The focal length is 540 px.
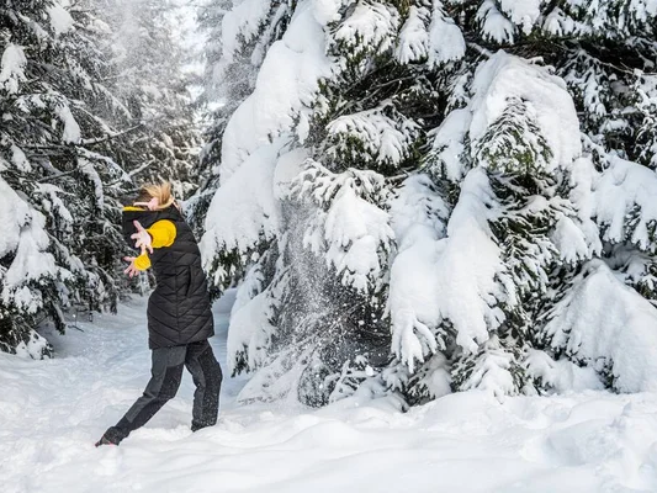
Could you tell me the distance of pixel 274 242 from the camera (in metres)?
6.42

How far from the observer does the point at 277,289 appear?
654cm

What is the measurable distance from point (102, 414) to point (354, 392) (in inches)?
90.5

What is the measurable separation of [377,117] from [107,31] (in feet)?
36.8

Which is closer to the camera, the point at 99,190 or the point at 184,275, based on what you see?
the point at 184,275

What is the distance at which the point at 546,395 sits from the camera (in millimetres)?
4327

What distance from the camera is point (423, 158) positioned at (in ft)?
15.6

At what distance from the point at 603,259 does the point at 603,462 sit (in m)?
2.50

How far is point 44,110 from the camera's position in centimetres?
841

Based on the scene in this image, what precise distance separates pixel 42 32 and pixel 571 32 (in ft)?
26.4

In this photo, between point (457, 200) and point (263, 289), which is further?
point (263, 289)

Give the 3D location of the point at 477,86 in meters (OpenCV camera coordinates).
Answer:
(1.28, -1.38, 4.67)

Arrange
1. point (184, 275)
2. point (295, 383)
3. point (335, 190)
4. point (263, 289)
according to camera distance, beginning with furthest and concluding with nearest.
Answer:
point (263, 289), point (295, 383), point (335, 190), point (184, 275)

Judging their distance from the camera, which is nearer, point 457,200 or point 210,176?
point 457,200

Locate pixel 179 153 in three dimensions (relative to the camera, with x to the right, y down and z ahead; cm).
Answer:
(-607, -378, 2197)

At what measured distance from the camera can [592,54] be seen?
511cm

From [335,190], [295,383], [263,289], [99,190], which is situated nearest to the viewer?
[335,190]

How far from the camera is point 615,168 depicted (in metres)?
4.44

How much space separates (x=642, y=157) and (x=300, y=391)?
3.80 metres

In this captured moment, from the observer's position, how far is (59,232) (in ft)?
31.5

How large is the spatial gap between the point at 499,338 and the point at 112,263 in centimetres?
1232

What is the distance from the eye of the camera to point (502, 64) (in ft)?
14.9

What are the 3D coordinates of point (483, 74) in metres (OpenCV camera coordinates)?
(1.35, -1.49, 4.71)
